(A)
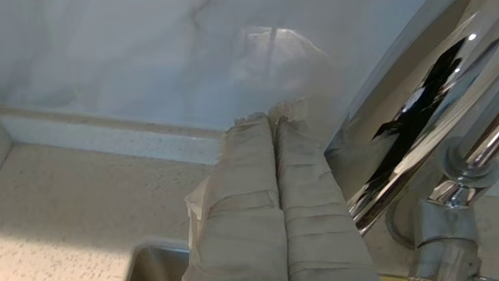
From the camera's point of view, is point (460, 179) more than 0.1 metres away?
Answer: Yep.
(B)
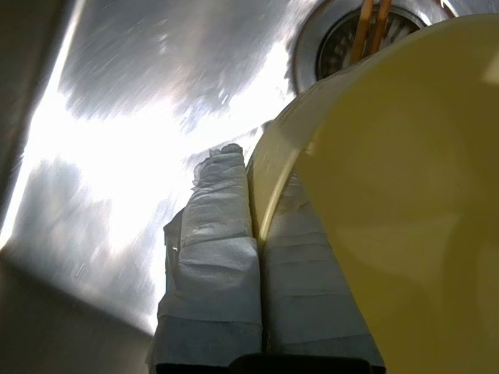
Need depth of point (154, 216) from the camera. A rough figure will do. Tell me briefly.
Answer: The depth at point (154, 216) is 0.34 metres.
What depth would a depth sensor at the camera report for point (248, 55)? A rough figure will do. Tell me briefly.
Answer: The depth at point (248, 55) is 0.31 metres.
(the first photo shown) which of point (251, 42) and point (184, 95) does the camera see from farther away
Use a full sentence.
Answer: Seen from the camera, of point (251, 42) and point (184, 95) the further one is point (184, 95).
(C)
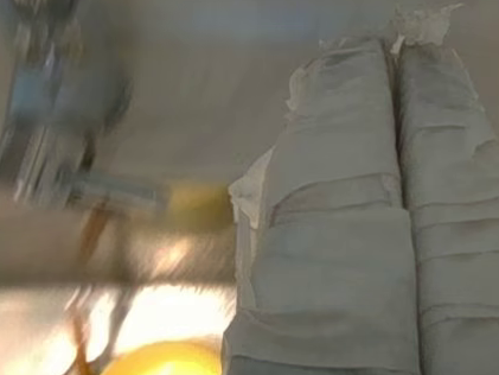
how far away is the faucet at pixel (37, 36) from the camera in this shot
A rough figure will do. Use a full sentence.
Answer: Relative to the camera, the faucet at pixel (37, 36) sits at a depth of 0.37 metres.
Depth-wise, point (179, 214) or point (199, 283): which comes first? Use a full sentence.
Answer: Of point (179, 214) and point (199, 283), the one in front from the camera's view is point (179, 214).
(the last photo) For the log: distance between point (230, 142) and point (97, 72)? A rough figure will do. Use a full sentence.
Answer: Point (97, 72) lies at a distance from point (230, 142) of about 0.10 metres.
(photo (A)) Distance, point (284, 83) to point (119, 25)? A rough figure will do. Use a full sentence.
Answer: Point (119, 25) lies at a distance from point (284, 83) of about 0.14 metres.
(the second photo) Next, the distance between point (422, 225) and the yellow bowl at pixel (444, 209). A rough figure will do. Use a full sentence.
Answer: A straight line from point (422, 225) to the yellow bowl at pixel (444, 209) would be 0.01 metres long.
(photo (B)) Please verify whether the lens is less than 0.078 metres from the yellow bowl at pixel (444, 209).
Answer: Nope.
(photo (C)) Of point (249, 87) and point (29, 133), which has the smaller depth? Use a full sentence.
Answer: In the depth comparison of point (249, 87) and point (29, 133), the closer one is point (29, 133).
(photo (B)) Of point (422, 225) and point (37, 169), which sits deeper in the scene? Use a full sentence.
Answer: Of point (422, 225) and point (37, 169), the one sitting further away is point (37, 169).
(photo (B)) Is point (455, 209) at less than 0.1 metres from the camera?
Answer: Nope.
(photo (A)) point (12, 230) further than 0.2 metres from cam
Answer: Yep.
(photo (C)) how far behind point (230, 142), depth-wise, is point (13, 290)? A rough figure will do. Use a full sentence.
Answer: Point (13, 290) sits deeper in the scene than point (230, 142), by 0.18 metres.
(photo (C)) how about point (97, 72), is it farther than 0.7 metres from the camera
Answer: Nope.
